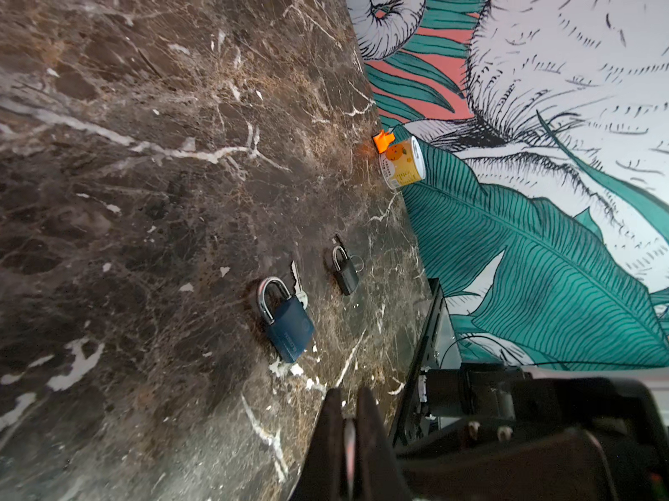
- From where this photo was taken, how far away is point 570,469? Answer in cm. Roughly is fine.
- About 8 cm
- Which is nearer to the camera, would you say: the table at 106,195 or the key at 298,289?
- The table
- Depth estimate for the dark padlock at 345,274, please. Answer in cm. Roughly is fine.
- About 31 cm
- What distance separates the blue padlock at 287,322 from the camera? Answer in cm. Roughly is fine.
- About 22 cm
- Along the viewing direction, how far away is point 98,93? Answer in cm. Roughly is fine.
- About 16 cm
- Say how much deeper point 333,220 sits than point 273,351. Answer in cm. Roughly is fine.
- About 11 cm
